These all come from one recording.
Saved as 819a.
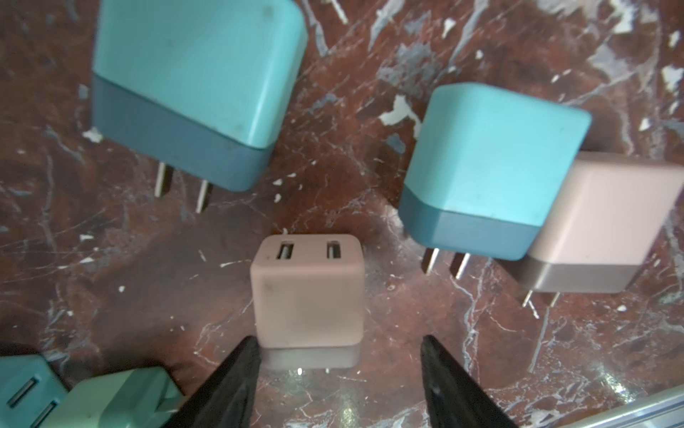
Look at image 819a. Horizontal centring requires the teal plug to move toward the left.
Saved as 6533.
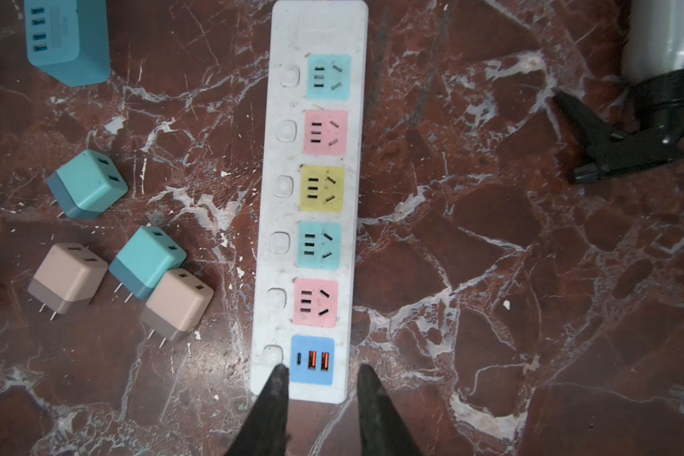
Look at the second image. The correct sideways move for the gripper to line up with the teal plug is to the left.
